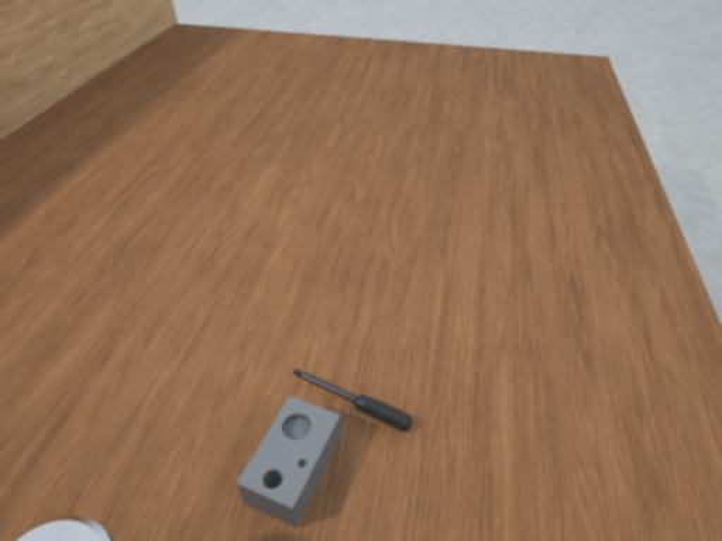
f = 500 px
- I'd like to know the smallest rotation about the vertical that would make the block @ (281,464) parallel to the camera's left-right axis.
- ~67°
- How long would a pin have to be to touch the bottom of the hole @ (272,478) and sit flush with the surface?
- ~2 cm
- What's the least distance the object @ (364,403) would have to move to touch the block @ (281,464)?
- ~3 cm
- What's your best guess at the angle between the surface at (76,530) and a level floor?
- ~2°
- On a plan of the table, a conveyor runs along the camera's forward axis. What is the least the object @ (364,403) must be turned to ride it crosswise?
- ~28°
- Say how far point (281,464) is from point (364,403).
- ~10 cm
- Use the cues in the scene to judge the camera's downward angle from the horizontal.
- ~43°
